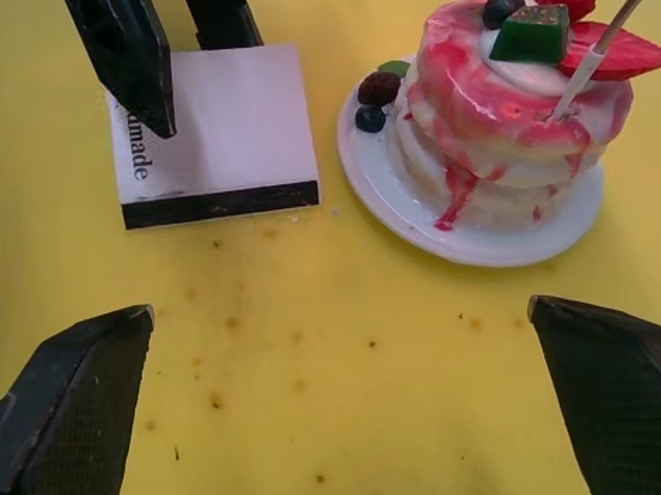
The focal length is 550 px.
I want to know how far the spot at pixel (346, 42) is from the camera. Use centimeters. 29.5 cm
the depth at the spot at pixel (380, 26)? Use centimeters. 30.5 cm
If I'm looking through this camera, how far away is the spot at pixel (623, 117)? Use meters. 0.200 m
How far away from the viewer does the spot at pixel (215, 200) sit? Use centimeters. 23.0 cm
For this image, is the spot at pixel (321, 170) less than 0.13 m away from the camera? no
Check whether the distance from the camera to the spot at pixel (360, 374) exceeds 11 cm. yes
